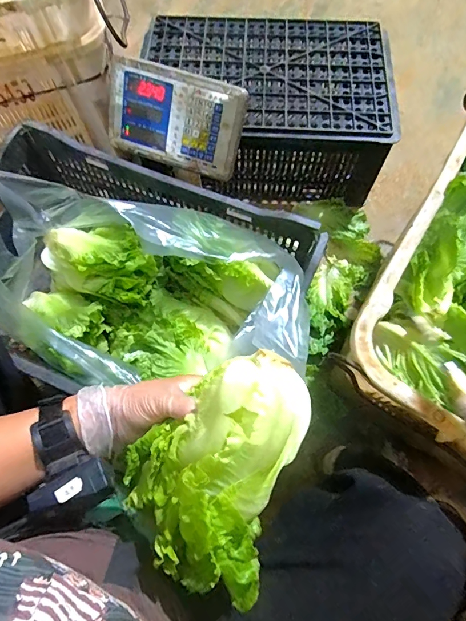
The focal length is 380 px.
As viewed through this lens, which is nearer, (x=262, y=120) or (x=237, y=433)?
(x=237, y=433)

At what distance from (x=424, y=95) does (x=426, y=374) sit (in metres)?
1.010

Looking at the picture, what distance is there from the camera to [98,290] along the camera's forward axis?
69.3cm

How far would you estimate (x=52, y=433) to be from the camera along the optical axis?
0.345 meters

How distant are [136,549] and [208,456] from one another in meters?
0.147

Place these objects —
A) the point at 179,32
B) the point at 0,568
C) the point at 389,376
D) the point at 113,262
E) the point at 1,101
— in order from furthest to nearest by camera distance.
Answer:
the point at 179,32 → the point at 1,101 → the point at 113,262 → the point at 389,376 → the point at 0,568

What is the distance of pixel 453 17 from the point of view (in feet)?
4.110

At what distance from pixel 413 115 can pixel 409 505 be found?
3.743ft

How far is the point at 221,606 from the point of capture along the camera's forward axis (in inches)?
14.68

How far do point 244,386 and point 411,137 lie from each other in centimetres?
107.8

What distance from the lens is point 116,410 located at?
0.360 meters

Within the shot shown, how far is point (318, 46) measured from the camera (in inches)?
35.78

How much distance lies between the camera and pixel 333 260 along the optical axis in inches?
36.37

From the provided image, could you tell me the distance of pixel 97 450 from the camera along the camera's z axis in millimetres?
359

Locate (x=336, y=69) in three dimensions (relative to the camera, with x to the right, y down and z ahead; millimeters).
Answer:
(240, -558, 877)

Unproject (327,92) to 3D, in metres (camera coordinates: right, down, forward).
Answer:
(0.212, -0.490, 0.850)

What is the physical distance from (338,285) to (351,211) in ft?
0.752

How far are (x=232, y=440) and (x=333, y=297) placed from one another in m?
0.649

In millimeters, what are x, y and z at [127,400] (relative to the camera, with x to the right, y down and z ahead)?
(-101, 86, 360)

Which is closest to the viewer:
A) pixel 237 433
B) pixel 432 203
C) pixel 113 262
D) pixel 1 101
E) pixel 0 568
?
pixel 0 568

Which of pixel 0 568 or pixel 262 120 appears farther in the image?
pixel 262 120

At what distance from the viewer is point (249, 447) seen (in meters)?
0.292

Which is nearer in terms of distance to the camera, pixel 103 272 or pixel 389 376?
pixel 389 376
